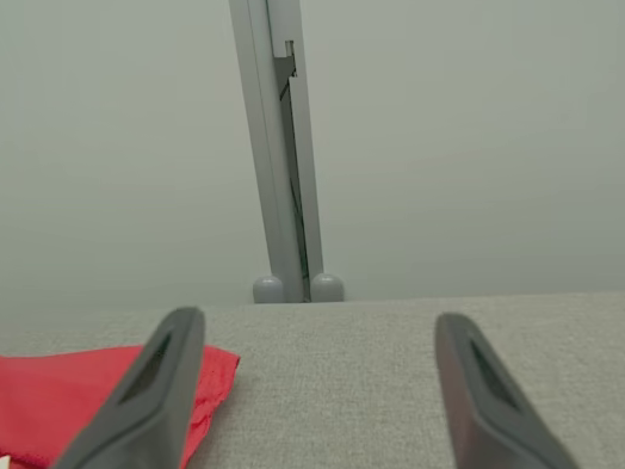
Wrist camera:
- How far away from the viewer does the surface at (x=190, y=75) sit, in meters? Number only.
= 0.618
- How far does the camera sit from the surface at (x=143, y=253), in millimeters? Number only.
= 703
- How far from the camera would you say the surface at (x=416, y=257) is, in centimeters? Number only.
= 66.6
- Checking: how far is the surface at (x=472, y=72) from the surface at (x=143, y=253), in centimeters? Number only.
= 41.9
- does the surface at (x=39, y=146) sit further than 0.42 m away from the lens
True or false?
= true
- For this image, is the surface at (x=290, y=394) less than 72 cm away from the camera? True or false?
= true
